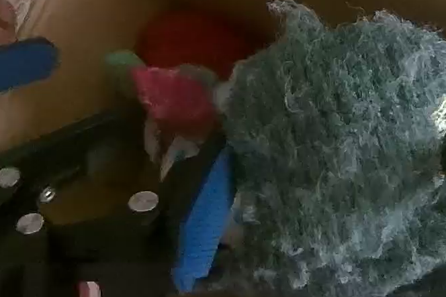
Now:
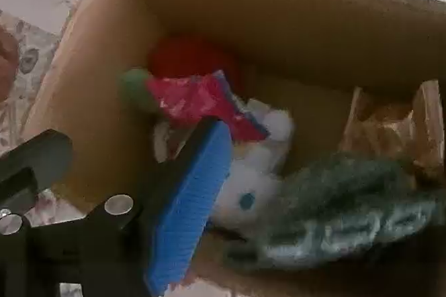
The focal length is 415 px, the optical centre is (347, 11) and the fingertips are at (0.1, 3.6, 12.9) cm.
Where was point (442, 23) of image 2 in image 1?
out of view
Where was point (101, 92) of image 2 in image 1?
[79, 75]
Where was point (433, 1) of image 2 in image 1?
out of view
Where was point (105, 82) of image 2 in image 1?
[84, 64]
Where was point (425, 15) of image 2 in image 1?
out of view
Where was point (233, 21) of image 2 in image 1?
out of view
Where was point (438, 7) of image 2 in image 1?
out of view
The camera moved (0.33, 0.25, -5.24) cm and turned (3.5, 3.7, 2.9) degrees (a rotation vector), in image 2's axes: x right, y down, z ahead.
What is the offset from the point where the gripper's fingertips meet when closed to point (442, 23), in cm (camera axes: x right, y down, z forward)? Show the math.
In image 1: out of view, so can't triangulate
Depth by eye: about 20.0 cm
Right of the camera = (x - centre x) * depth / focal length = (442 - 347) * 20.0 / 415 = 4.6 cm
Down from the camera = (y - centre y) * depth / focal length = (23 - 11) * 20.0 / 415 = 0.6 cm
From the fingertips = (right, down, depth) - fingertips = (4.6, 0.6, 20.0) - (0.1, 3.6, 12.9) = (4.5, -3.0, 7.1) cm
Between the fingers? no
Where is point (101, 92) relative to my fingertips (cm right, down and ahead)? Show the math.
In image 1: (79, 75)
Lens distortion: large, but it mostly cancels out here
With the camera's turn undone = (79, 75) rotated by (-3.5, -3.7, -2.9) degrees = (40, 120)
Disparity in x = 40 - 101 = -61 px
Pixels from centre = 40 - 347 = -307 px
Depth = (focal length * move right - pixels from centre * move ahead) / disparity = (415 * 0.33 - (-307) * (-5.24)) / (-61) = (136.95 - 1608.68) / (-61) = -1471.73 / (-61) = 24.1 cm
Right of the camera: about -16.6 cm
Down from the camera: about 5.5 cm
From the fingertips = (right, down, depth) - fingertips = (-16.6, 5.5, 24.1) - (0.1, 3.6, 12.9) = (-16.7, 1.9, 11.2) cm
Between the fingers? no
